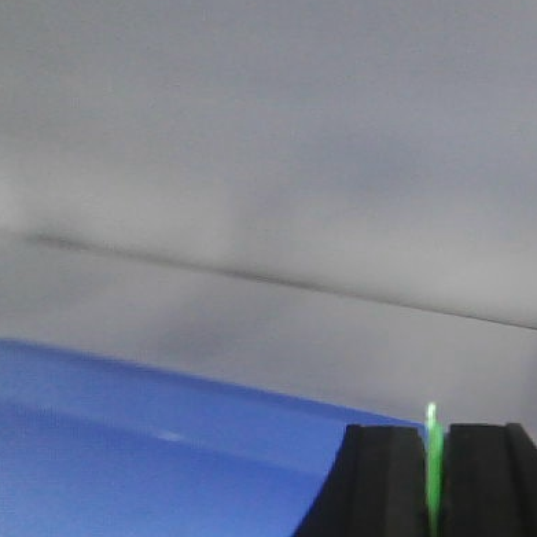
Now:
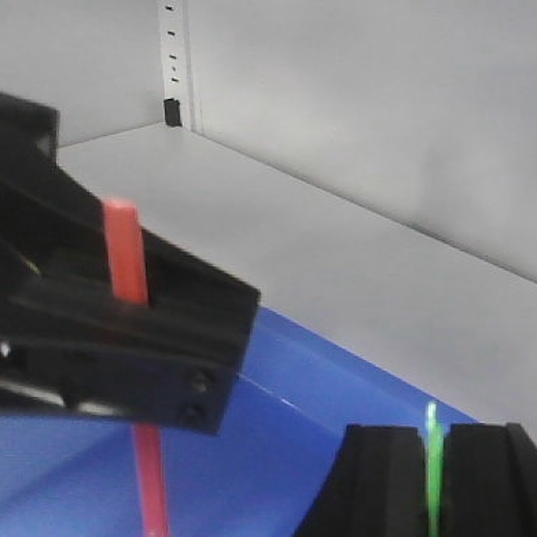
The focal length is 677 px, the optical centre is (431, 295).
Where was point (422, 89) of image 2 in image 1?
[139, 140]
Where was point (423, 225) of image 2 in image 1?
[174, 254]
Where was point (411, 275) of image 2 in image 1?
[164, 295]
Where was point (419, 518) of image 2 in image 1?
on the gripper
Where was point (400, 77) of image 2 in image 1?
[118, 133]
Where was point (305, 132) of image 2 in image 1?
[51, 197]
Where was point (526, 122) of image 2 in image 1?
[227, 150]
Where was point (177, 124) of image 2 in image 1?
out of view
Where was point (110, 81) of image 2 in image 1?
out of view
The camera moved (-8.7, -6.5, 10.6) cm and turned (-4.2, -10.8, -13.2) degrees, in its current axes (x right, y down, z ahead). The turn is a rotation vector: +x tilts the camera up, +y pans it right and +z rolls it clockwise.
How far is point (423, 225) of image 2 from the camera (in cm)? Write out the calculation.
In image 1: (174, 254)
Lens distortion: small
With the camera's turn undone = (174, 254) rotated by (4.2, 10.8, 13.2) degrees = (330, 166)
Disparity in x = 330 - 423 = -93 px
Pixels from centre = 330 - 431 = -101 px
Depth = (focal length * move right - pixels from centre * move ahead) / disparity = (677 * (-8.7) - (-101) * 10.6) / (-93) = (-5889.9 - (-1070.6)) / (-93) = -4819.3 / (-93) = 51.8 cm
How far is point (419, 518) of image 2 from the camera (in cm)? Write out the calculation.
In image 1: it moves with the camera, so can't triangulate
Depth ~ 8.6 cm
